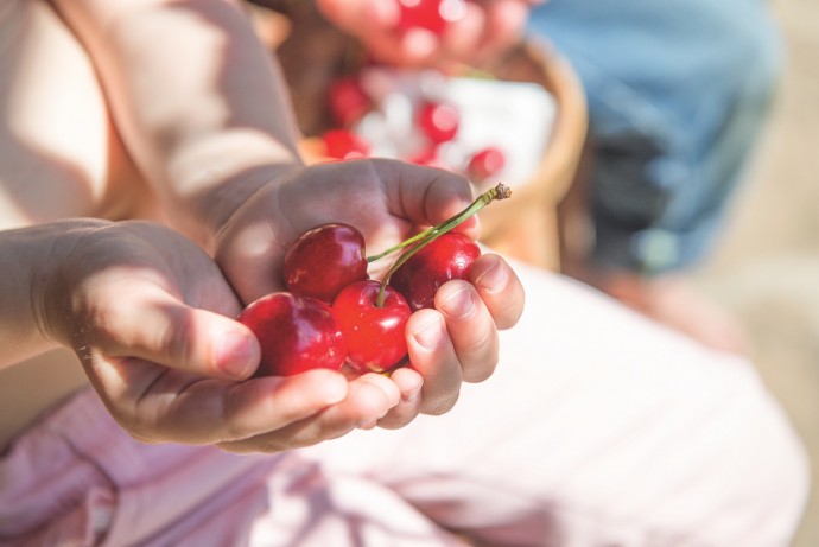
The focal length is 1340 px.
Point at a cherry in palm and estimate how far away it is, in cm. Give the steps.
Location: (294, 335)
Edges: (242, 312), (345, 356)
Size in pixels = √((345 - 242)² + (356 - 312)²) = 112 px
Actual size ≈ 2.4 cm
Distance = focal length × actual size / size in pixels = 1340 × 2.4 / 112 = 28.7 cm
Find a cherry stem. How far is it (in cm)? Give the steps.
Location: (437, 233)
Edges: (375, 300), (503, 184)
Size in pixels = √((503 - 375)² + (300 - 184)²) = 173 px
Actual size ≈ 3.9 cm
Distance = focal length × actual size / size in pixels = 1340 × 3.9 / 173 = 30.2 cm
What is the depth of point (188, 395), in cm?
27.1
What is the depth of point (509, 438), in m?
0.379
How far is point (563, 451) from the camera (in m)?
0.381
